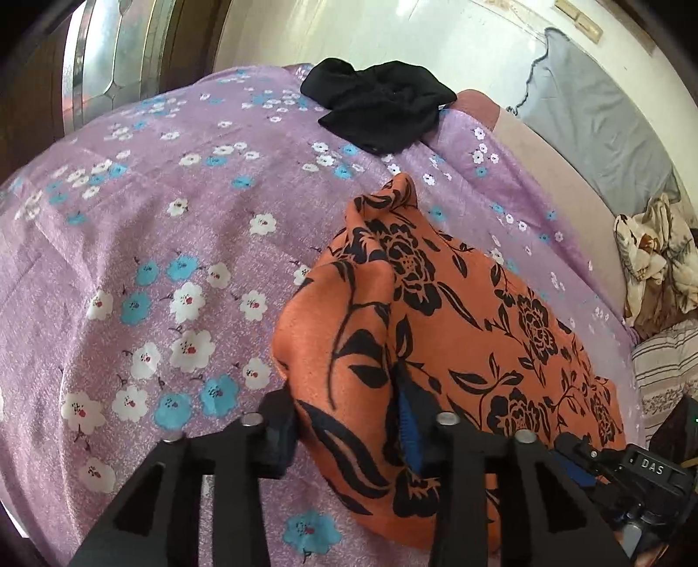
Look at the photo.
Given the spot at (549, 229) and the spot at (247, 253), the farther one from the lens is the spot at (549, 229).
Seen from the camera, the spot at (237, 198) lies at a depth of two hundred millimetres.
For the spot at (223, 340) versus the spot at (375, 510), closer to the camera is the spot at (375, 510).
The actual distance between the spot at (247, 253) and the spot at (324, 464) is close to one hundred forty millimetres.
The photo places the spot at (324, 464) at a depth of eighty-seven millimetres.
